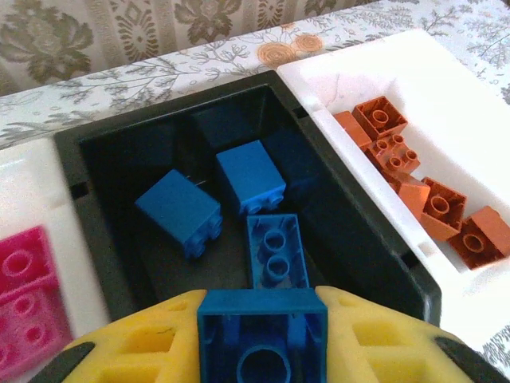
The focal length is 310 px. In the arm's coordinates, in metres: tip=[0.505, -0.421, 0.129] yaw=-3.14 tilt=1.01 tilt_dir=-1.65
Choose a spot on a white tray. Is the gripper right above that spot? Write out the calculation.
White tray: at (24, 183)
Where the gripper would land: (263, 305)
Gap right in the picture ≈ -0.108 m
Gap up in the picture ≈ 0.060 m
Picture right, in the arm's axes = (cos(yaw), sin(yaw)) = (cos(-3.14), sin(-3.14)) = (-1.000, -0.002)
Picture up, in the arm's axes = (-sin(yaw), cos(yaw)) = (0.002, -1.000)
Move = gap right × picture right + gap up × picture up = -0.108 × (-1.000, -0.002) + 0.060 × (0.002, -1.000) = (0.108, -0.060) m
Goal = tip + move = (0.505, -0.421) + (0.108, -0.060) = (0.613, -0.481) m
Length of the move = √(0.108² + (-0.060)²) = 0.124 m
Lined up (within 0.02 m)? 0.124 ≥ 0.02, so no
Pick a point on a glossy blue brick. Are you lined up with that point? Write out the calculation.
Glossy blue brick: at (263, 323)
Where the gripper would land: (263, 305)
Gap right in the picture ≈ -0.001 m
Gap up in the picture ≈ -0.007 m
Picture right, in the arm's axes = (cos(yaw), sin(yaw)) = (cos(-3.14), sin(-3.14)) = (-1.000, -0.002)
Picture up, in the arm's axes = (-sin(yaw), cos(yaw)) = (0.002, -1.000)
Move = gap right × picture right + gap up × picture up = -0.001 × (-1.000, -0.002) + (-0.007) × (0.002, -1.000) = (0.001, 0.007) m
Goal = tip + move = (0.505, -0.421) + (0.001, 0.007) = (0.506, -0.414) m
Length of the move = √(0.001² + 0.007²) = 0.007 m
Lined up (within 0.02 m)? 0.007 < 0.02, so yes
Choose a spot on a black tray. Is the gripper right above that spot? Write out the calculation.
Black tray: at (88, 159)
Where the gripper would land: (263, 305)
Gap right in the picture ≈ -0.076 m
Gap up in the picture ≈ 0.066 m
Picture right, in the arm's axes = (cos(yaw), sin(yaw)) = (cos(-3.14), sin(-3.14)) = (-1.000, -0.002)
Picture up, in the arm's axes = (-sin(yaw), cos(yaw)) = (0.002, -1.000)
Move = gap right × picture right + gap up × picture up = -0.076 × (-1.000, -0.002) + 0.066 × (0.002, -1.000) = (0.076, -0.066) m
Goal = tip + move = (0.505, -0.421) + (0.076, -0.066) = (0.581, -0.487) m
Length of the move = √(0.076² + (-0.066)²) = 0.101 m
Lined up (within 0.02 m)? 0.101 ≥ 0.02, so no
